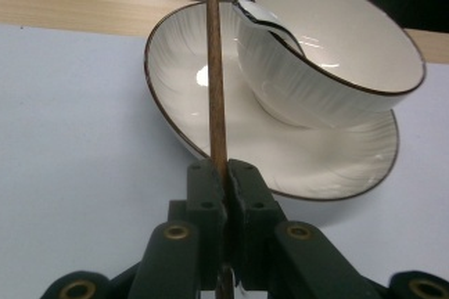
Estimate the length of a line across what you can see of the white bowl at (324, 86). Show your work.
True size: about 10.8 cm
Edges: (241, 64), (423, 64)
Size in pixels = 423 - 241 = 182 px
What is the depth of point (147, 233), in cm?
15.5
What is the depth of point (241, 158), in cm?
19.1
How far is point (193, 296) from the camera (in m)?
0.052
